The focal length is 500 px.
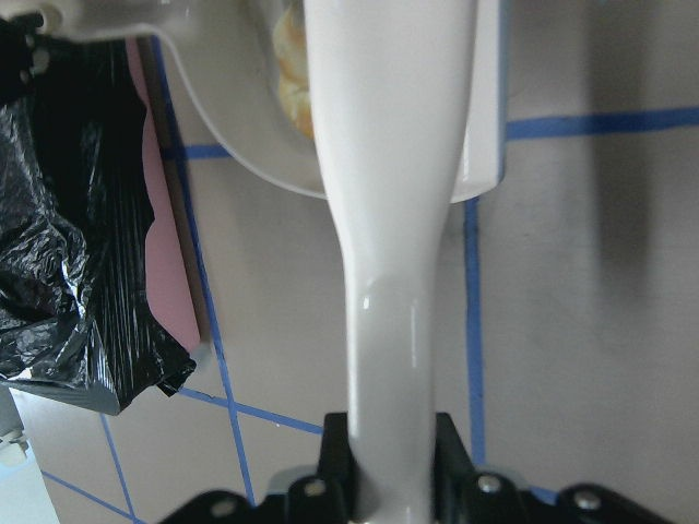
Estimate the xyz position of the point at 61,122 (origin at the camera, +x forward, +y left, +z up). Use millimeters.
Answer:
(325, 190, 88)

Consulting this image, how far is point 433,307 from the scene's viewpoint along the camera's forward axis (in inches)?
5.10

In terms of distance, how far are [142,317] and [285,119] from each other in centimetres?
19.5

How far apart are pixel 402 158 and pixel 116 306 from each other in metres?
0.315

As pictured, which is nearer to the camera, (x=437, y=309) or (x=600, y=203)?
(x=600, y=203)

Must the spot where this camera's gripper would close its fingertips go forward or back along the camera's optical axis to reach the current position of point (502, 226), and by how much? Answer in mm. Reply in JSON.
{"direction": "forward", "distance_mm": 133}

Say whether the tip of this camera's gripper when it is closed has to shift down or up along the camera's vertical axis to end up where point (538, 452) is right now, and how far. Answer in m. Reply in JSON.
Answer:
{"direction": "down", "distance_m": 0.067}

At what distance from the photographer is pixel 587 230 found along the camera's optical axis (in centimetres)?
27.0

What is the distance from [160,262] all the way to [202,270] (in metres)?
0.042

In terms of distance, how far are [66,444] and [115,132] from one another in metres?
0.571

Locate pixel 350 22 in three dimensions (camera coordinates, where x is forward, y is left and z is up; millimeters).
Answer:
(117, 1, 55)

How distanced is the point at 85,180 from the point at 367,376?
0.287 meters

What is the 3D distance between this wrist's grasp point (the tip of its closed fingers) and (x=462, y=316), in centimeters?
17.7

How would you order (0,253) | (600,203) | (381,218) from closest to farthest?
1. (381,218)
2. (600,203)
3. (0,253)

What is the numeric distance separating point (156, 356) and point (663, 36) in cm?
39.6

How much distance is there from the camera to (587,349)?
0.954ft

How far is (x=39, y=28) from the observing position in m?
0.249

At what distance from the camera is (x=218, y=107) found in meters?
0.278

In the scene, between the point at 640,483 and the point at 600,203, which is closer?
the point at 600,203

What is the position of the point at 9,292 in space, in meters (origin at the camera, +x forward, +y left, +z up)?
(0.381, 0.263, -0.025)

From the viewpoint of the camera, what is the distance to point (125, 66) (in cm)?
36.7

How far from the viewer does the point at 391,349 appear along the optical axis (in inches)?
4.99

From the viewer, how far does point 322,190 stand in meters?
0.282

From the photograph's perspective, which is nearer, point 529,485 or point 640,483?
point 640,483

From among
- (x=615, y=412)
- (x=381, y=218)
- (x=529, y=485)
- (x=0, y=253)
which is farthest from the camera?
(x=0, y=253)

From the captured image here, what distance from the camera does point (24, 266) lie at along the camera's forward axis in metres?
0.370

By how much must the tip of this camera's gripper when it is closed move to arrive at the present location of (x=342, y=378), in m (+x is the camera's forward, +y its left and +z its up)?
(0.237, 0.021, -0.034)
